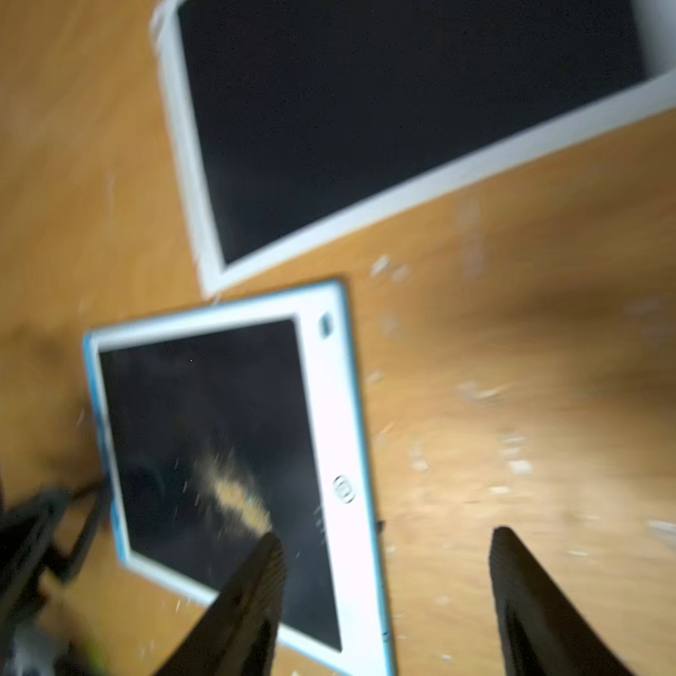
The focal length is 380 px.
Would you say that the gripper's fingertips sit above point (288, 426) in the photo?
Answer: No.
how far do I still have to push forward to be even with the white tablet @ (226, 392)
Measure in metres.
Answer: Approximately 0.125 metres.
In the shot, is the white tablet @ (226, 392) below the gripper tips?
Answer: No.
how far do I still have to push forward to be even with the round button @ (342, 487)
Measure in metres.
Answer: Approximately 0.072 metres.
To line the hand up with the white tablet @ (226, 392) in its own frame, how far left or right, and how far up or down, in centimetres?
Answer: Left 9.0 centimetres; down 4.2 centimetres.
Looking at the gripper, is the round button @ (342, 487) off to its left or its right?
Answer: Left.
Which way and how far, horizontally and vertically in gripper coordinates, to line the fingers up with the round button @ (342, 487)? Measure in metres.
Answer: Left 0.016 metres; down 0.057 metres.
